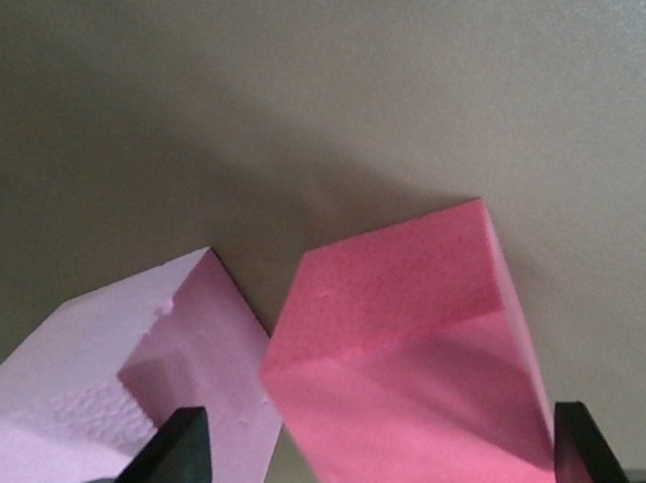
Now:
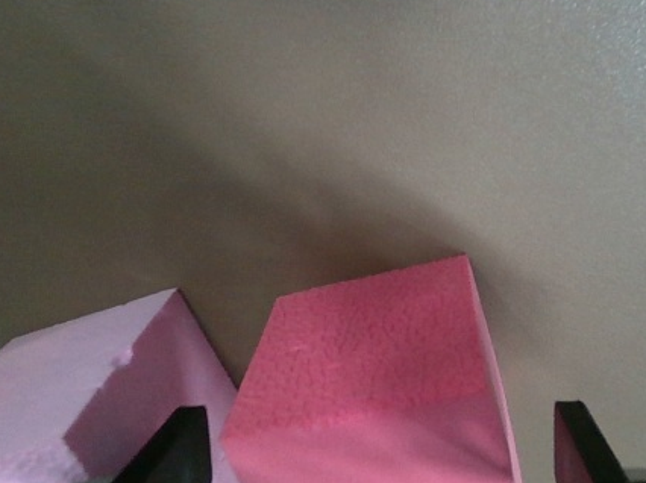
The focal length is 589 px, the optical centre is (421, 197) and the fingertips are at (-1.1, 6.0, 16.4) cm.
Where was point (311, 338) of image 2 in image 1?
[338, 284]
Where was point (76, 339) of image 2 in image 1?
[121, 297]
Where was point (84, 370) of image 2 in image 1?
[130, 320]
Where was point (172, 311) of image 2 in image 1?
[206, 266]
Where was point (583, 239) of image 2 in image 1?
[595, 178]
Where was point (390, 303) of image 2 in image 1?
[410, 247]
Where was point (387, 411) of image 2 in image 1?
[411, 337]
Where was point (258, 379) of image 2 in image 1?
[290, 322]
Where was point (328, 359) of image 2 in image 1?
[354, 300]
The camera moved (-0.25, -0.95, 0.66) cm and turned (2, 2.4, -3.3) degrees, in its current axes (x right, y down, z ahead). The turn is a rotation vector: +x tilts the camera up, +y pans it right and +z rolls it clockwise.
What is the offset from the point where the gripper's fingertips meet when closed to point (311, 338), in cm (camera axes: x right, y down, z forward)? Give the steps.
Match in image 1: (338, 284)
Lens distortion: small
Corrected for the turn = (338, 284) rotated by (-2, -2.4, 3.3) degrees = (307, 300)
Parallax in y = 300 - 338 = -38 px
Pixels from centre = 300 - 197 = 103 px
Depth = (focal length * move down - pixels from centre * move ahead) / parallax = (589 * (-0.95) - 103 * 0.66) / (-38) = (-559.55 - 67.98) / (-38) = -627.53 / (-38) = 16.5 cm
Right of the camera = (x - centre x) * depth / focal length = (311 - 421) * 16.5 / 589 = -3.1 cm
Down from the camera = (y - centre y) * depth / focal length = (338 - 197) * 16.5 / 589 = 3.9 cm
Offset = (right, down, depth) - fingertips = (-3.1, 3.9, 16.5) - (-1.1, 6.0, 16.4) = (-2.0, -2.1, 0.1) cm
Between the fingers? no
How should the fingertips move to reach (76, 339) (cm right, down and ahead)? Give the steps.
Match in image 1: (121, 297)
Lens distortion: small
Corrected for the turn = (121, 297) rotated by (-2, -2.4, 3.3) degrees = (81, 302)
Parallax in y = 302 - 339 = -37 px
Pixels from centre = 302 - 197 = 105 px
Depth = (focal length * move down - pixels from centre * move ahead) / parallax = (589 * (-0.95) - 105 * 0.66) / (-37) = (-559.55 - 69.3) / (-37) = -628.85 / (-37) = 17.0 cm
Right of the camera ~ -10.1 cm
Down from the camera ~ 4.2 cm
Offset = (right, down, depth) - fingertips = (-10.1, 4.2, 17.0) - (-1.1, 6.0, 16.4) = (-9.0, -1.8, 0.6) cm
Between the fingers? no
